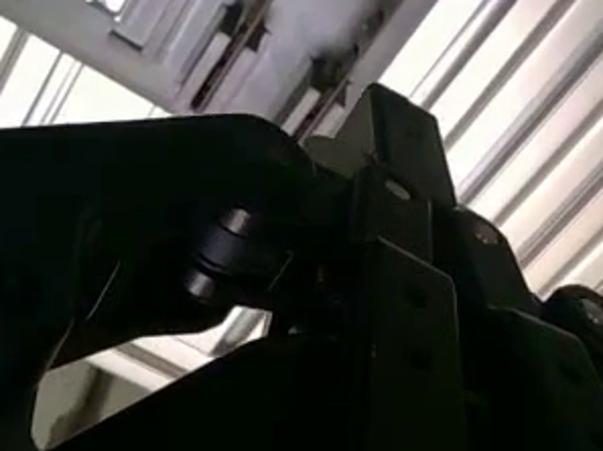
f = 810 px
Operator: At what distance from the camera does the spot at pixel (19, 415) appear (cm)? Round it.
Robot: Approximately 8 cm
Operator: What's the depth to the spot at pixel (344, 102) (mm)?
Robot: Approximately 290 mm
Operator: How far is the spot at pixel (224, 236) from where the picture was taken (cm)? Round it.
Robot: Approximately 11 cm
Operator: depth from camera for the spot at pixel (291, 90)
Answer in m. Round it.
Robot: Approximately 0.29 m
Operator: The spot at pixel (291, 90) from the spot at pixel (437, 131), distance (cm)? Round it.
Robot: Approximately 15 cm
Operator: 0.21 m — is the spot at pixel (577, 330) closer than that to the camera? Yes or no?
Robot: Yes
